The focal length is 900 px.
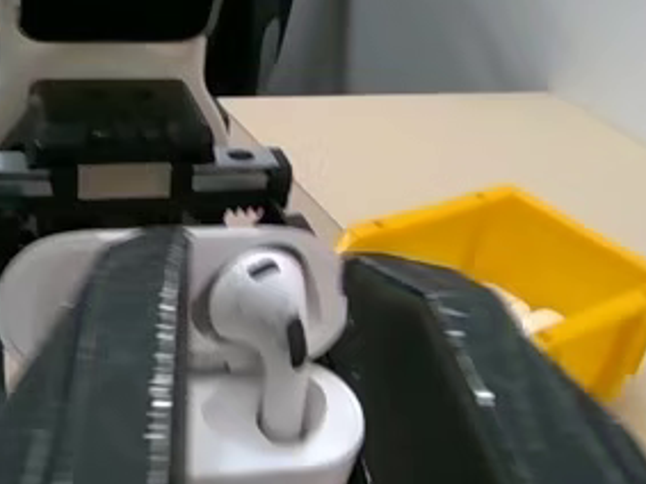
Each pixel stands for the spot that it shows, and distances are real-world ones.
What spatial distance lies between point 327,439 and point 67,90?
0.096 m

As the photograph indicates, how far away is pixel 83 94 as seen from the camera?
0.595ft

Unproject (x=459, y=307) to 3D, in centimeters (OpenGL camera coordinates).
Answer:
(1.1, -0.5, -7.9)

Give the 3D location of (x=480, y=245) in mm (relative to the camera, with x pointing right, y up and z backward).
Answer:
(92, -1, -552)

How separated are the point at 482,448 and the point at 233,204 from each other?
0.415ft

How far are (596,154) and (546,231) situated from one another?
33.7cm

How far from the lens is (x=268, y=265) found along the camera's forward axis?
0.400 ft

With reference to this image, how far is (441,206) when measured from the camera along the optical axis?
0.520m

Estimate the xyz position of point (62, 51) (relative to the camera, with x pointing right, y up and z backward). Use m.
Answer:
(-0.053, 0.039, -0.178)

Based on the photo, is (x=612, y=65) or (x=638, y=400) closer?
(x=638, y=400)

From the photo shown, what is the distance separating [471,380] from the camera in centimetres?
7.1

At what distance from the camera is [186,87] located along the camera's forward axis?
189mm

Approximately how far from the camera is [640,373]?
0.528 m

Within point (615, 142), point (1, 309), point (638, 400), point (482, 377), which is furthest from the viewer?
point (615, 142)

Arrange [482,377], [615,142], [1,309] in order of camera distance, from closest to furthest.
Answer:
[482,377]
[1,309]
[615,142]

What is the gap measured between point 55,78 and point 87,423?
13.6 centimetres

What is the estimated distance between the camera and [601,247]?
1.688 feet

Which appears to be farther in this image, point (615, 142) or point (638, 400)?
point (615, 142)

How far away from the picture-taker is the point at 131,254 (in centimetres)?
8.3

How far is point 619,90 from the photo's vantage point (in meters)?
0.905

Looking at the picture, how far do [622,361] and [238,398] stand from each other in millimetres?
385

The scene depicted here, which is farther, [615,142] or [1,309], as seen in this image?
[615,142]
